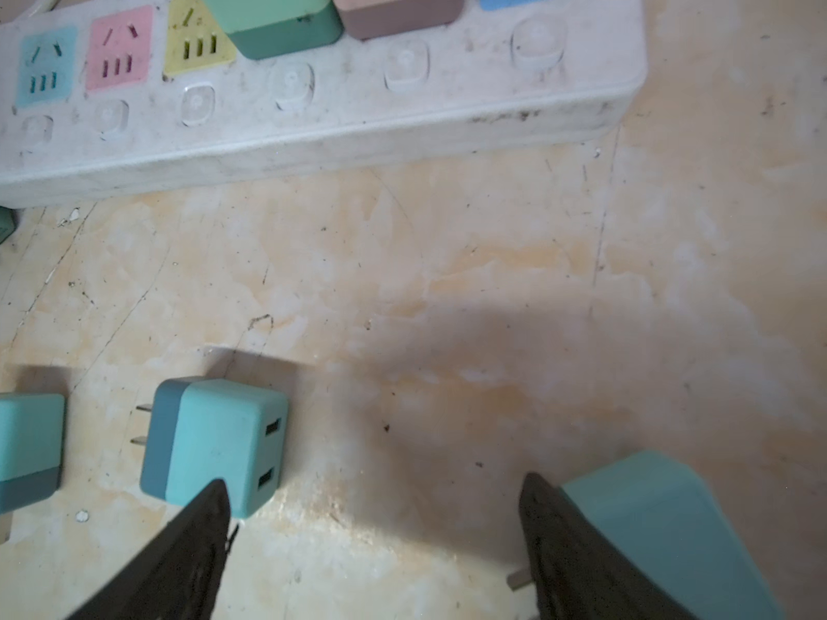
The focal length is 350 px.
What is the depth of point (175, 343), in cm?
16.4
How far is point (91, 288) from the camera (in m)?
0.179
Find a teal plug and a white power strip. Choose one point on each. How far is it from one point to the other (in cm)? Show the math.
Teal plug: at (218, 445), depth ~ 12.5 cm
White power strip: at (299, 122), depth ~ 12.8 cm
Offset in the image plane ~ 11.4 cm
Depth offset = 12.8 - 12.5 = 0.3 cm
Distance = sqrt(offset in the image plane**2 + depth offset**2) = sqrt(11.4**2 + 0.3**2) = 11.4 cm
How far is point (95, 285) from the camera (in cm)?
17.9
